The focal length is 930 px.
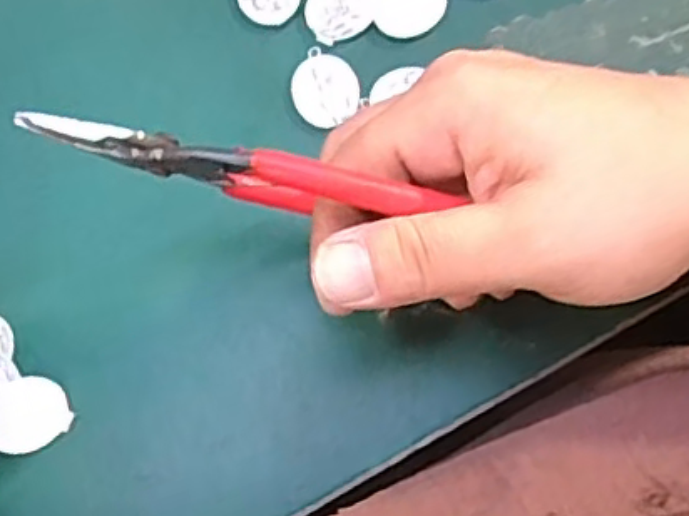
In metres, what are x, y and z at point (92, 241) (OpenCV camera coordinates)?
(-0.080, -0.005, 0.291)

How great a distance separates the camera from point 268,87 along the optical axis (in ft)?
0.996

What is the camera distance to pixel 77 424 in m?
0.277

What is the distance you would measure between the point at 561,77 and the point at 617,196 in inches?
1.29

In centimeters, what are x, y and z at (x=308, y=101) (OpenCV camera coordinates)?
(-1.2, -5.1, 30.0)

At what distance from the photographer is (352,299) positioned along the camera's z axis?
21.9cm

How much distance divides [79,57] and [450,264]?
162mm

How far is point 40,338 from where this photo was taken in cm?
28.3

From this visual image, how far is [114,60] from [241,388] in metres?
0.118

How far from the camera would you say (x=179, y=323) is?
0.285 m

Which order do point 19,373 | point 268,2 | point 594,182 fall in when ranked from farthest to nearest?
point 268,2 > point 19,373 > point 594,182

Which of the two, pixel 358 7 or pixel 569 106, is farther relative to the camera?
pixel 358 7

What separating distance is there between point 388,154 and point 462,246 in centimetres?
3.3

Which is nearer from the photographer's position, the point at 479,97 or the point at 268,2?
the point at 479,97

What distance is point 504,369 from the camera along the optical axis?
286 millimetres

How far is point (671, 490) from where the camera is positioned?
229 mm

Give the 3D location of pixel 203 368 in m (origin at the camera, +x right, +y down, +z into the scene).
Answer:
(-0.043, 0.034, 0.282)

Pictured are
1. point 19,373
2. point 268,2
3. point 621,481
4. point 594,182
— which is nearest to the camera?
point 594,182

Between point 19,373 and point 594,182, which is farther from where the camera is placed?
point 19,373

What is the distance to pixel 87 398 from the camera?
279mm

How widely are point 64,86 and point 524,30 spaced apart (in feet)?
0.504

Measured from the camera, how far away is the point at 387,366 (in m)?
0.283

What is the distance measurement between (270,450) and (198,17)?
5.69 inches
